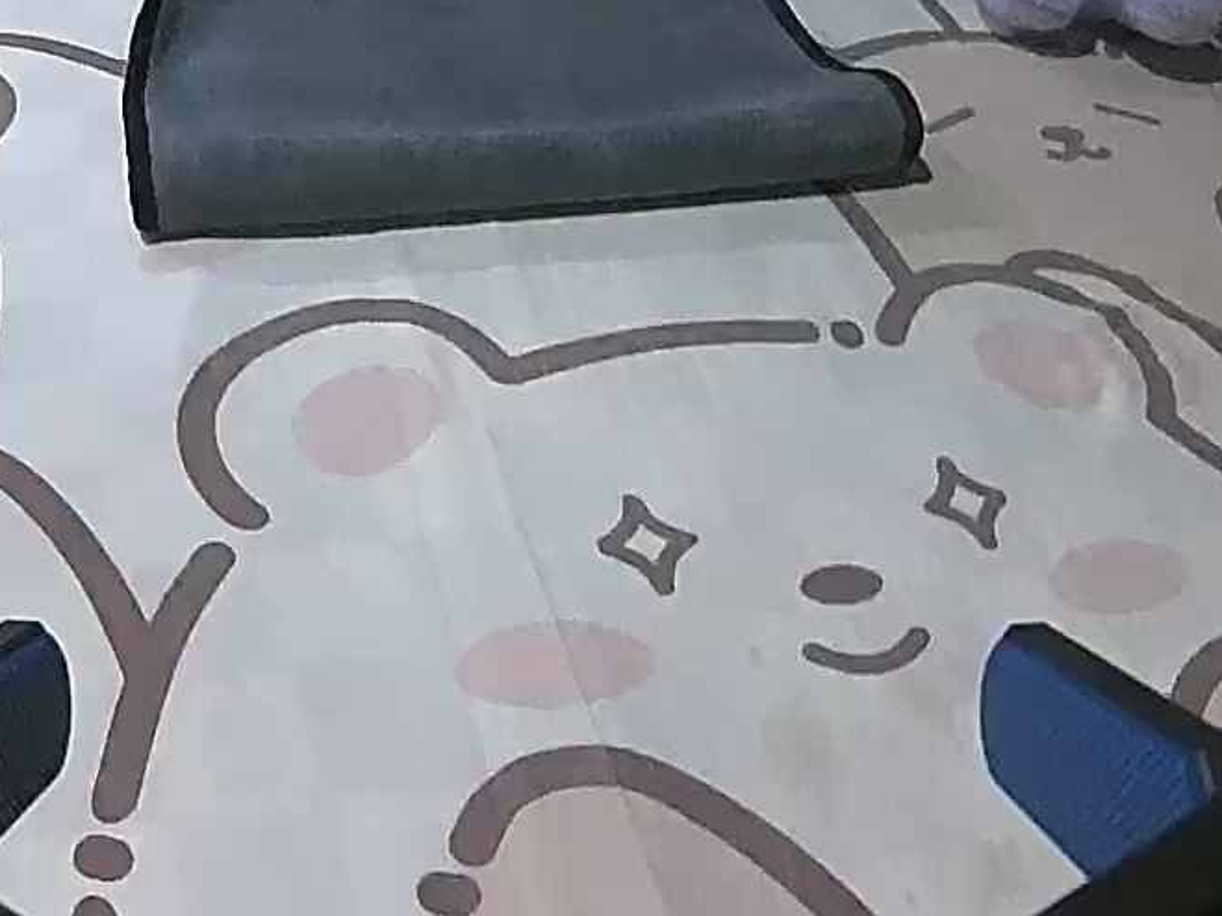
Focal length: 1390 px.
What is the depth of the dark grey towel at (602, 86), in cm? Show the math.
True span ≈ 29.9 cm
Edge pixels: (122, 102), (897, 77)
Span in the image = √((897 − 122)² + (102 − 77)²) = 775 px
Distance = focal length × true span ÷ span in the image = 1390 × 29.9 ÷ 775 = 53.6 cm
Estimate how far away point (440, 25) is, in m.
0.577
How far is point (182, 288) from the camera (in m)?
0.444
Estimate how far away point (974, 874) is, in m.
0.298
